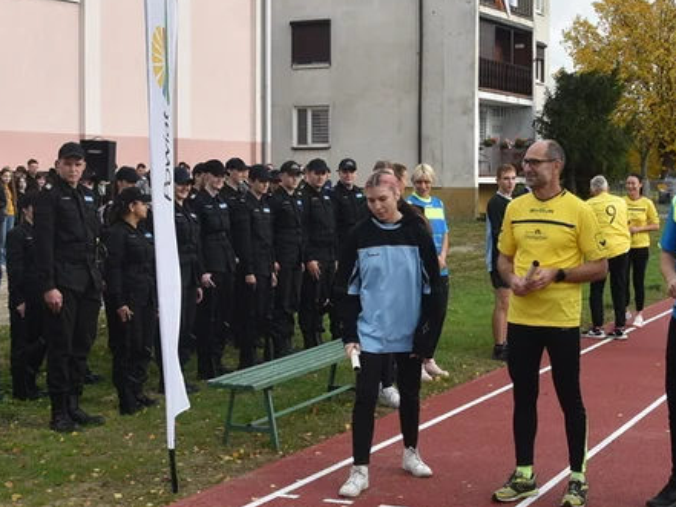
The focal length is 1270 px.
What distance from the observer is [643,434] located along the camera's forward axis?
9395 mm

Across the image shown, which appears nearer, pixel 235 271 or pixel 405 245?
pixel 405 245

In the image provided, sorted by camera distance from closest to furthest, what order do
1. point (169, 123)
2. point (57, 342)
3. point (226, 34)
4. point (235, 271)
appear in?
point (169, 123) < point (57, 342) < point (235, 271) < point (226, 34)

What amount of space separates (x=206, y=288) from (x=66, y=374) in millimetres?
2029

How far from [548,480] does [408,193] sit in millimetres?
4520

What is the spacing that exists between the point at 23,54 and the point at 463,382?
45.2ft

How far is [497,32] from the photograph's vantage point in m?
45.9

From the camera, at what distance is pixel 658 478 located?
26.4ft

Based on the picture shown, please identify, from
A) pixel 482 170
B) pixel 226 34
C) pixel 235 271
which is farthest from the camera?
pixel 482 170

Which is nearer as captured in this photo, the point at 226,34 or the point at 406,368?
the point at 406,368

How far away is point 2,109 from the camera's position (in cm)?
2255

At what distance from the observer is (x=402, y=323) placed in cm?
786

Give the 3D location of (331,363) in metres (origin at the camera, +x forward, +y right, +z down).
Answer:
(10.29, -0.04, 0.89)

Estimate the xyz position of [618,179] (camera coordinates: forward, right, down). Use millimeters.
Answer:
(47931, 10769, -2831)

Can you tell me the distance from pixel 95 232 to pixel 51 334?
36.5 inches

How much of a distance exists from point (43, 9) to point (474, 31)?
20.8 metres

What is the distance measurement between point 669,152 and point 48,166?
44318 mm

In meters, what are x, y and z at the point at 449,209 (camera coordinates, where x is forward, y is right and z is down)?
(42.34, 3.77, -1.49)

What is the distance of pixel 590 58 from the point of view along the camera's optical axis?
200 feet

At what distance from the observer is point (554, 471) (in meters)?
8.25

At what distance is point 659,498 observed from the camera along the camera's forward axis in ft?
23.7

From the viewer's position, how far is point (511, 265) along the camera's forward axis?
297 inches

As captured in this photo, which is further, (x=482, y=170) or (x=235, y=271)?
(x=482, y=170)
